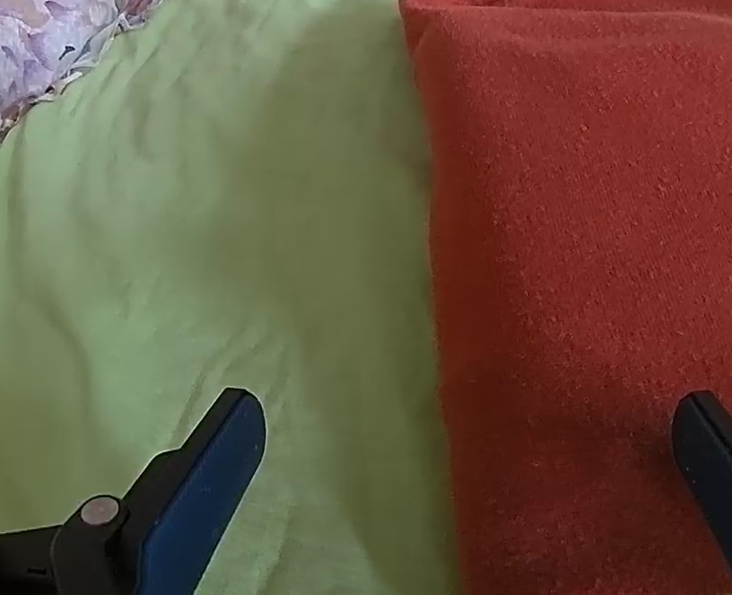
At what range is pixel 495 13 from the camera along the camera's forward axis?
0.251 m

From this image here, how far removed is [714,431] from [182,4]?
0.473 meters

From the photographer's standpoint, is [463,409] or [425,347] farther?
[425,347]

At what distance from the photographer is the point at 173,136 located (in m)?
0.293

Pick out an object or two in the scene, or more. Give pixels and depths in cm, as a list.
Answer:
- folded rust-red knit garment (703,249): 14.6 cm
- green sheet (75,267): 24.9 cm

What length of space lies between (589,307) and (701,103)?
0.105 m

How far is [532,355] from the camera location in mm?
146

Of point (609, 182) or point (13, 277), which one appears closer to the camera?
point (609, 182)

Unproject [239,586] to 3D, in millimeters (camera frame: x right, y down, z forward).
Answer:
(-43, 89, 152)

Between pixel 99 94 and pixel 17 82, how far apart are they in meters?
0.085

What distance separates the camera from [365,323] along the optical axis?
0.644 ft

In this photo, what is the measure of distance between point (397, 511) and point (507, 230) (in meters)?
0.095

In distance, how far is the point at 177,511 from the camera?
0.080m

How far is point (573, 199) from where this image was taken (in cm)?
17.0

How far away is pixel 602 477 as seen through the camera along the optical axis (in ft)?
0.404

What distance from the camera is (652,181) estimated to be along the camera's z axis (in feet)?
0.541

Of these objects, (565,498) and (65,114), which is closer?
(565,498)

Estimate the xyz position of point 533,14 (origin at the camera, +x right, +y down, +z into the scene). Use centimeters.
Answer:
(8.1, -14.3, 24.4)
